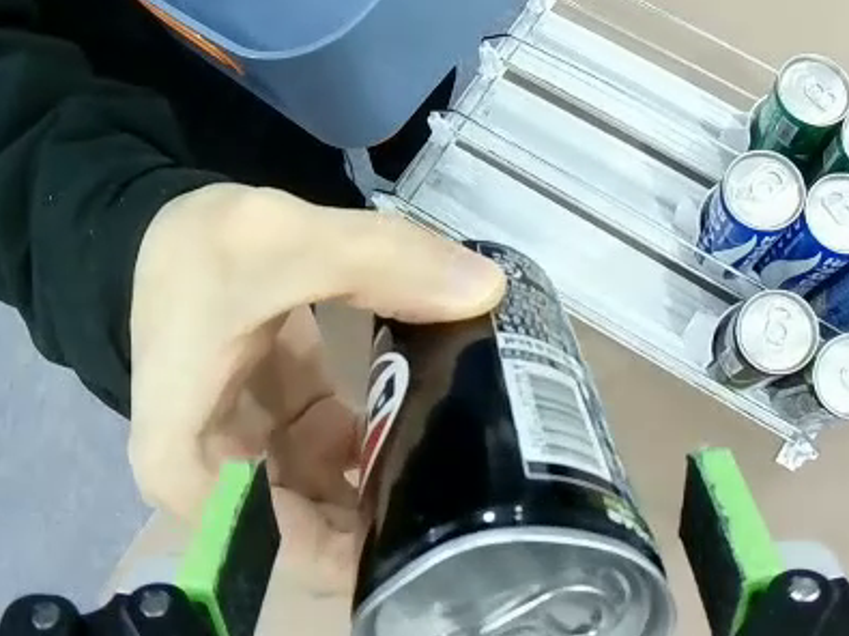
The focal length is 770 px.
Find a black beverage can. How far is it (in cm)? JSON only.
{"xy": [512, 501], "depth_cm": 10.8}
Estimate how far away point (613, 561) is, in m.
0.105
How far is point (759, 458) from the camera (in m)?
0.534
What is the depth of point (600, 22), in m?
0.649
